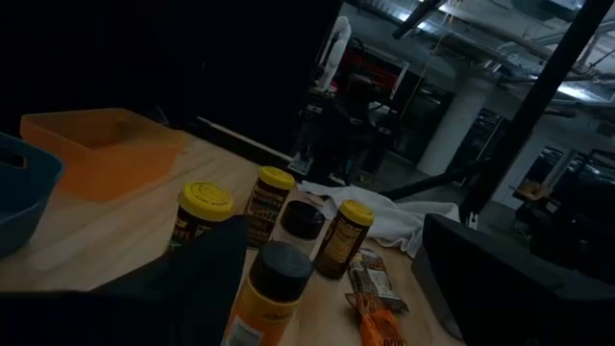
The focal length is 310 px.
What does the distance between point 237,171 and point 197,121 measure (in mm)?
246

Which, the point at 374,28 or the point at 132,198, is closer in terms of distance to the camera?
the point at 132,198

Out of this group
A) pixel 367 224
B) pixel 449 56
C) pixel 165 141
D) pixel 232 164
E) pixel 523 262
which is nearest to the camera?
pixel 523 262

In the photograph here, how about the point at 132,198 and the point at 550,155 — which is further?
the point at 550,155

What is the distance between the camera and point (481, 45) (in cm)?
402.2

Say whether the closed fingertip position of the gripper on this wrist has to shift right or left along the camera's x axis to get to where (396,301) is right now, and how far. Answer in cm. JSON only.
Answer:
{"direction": "right", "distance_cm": 11.4}

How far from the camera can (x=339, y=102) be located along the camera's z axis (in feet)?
1.875

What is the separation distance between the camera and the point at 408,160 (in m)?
4.539

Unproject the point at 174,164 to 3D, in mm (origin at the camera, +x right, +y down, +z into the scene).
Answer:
(-248, -21, 568)

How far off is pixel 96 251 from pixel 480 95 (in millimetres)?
4759

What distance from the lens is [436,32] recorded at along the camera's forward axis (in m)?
4.101

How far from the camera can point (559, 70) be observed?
57.6 centimetres

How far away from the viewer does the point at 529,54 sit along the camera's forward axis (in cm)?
393.0

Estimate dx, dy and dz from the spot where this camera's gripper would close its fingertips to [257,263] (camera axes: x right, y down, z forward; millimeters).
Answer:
(-50, 48, 127)

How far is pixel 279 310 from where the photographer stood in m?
0.240

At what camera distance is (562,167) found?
3995 mm

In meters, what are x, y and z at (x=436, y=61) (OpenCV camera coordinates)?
(1.723, -1.547, 4.196)

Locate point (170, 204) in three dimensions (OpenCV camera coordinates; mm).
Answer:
(-201, 41, 449)

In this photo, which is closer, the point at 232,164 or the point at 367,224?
the point at 367,224

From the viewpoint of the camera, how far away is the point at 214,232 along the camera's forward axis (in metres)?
0.088

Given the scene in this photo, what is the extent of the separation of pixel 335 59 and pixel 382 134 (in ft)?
6.204

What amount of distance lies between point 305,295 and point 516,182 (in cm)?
480.3

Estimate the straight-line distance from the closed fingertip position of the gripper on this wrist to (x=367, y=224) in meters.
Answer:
0.321

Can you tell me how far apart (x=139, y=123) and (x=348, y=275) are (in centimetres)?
42.9

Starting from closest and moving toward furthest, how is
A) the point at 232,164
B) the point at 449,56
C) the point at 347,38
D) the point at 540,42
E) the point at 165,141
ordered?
the point at 165,141 → the point at 232,164 → the point at 347,38 → the point at 540,42 → the point at 449,56

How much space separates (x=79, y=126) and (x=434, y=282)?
608mm

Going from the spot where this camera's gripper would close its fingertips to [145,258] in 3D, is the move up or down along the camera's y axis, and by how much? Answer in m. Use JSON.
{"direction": "down", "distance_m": 0.070}
